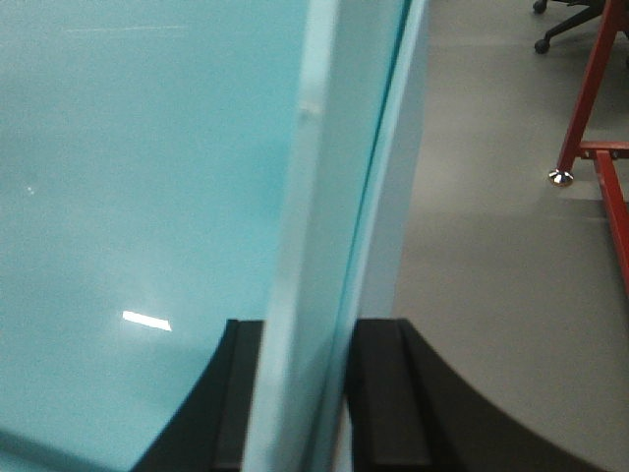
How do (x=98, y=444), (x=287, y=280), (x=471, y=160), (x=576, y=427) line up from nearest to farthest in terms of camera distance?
(x=287, y=280) → (x=98, y=444) → (x=576, y=427) → (x=471, y=160)

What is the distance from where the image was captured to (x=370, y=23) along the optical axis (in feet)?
0.341

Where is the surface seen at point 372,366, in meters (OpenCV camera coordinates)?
(0.012, 0.029, 0.095)

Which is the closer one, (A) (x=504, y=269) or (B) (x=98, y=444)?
(B) (x=98, y=444)

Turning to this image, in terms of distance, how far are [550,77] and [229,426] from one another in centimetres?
249.1

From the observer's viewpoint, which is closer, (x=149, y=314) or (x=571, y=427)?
(x=149, y=314)

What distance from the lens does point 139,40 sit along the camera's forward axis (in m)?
0.214

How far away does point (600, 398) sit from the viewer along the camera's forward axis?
1194 millimetres

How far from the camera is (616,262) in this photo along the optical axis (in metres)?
1.441

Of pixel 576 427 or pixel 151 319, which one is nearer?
pixel 151 319

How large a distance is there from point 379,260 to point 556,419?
1.263 metres

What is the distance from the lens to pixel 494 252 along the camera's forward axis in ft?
4.980

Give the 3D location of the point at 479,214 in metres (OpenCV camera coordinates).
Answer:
(0.553, -0.016, 1.629)

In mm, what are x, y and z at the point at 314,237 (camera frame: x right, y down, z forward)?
(0, 3, 86)

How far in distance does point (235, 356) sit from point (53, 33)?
0.649 ft

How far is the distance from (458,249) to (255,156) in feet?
4.645

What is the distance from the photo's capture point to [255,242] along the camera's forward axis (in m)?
0.220

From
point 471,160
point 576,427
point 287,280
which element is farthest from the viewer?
point 471,160

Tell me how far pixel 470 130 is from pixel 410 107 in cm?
190.7

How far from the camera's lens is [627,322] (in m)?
1.347

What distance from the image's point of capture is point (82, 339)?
0.217 m

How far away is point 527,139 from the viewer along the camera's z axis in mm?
1895
